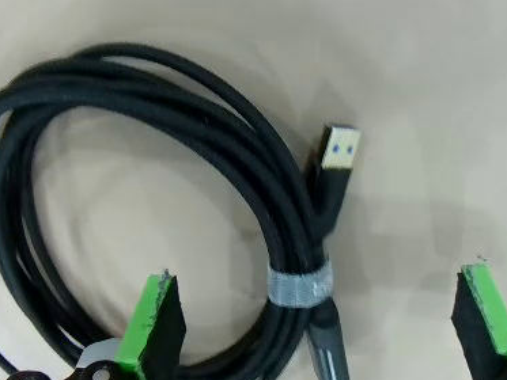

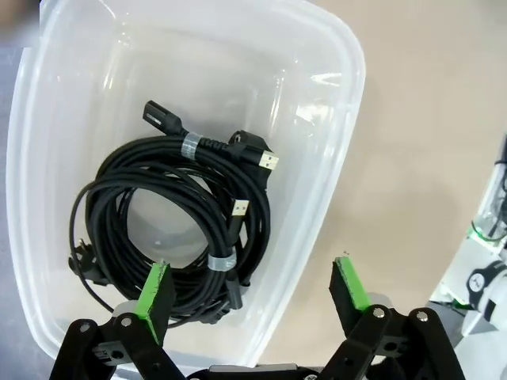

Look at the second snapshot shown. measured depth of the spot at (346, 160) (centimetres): 29.5
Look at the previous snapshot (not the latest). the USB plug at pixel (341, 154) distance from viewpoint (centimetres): 14.2
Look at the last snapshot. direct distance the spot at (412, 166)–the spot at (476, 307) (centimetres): 40.8
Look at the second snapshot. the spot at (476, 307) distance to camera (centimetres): 43.7
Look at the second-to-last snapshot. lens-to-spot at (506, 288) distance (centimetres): 15.2
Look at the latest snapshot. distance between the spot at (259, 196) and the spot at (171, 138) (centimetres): 7.8
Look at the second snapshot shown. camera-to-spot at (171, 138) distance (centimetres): 20.6
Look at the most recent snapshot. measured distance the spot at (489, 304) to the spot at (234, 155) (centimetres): 58.7
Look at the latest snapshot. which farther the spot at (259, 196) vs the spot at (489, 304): spot at (489, 304)
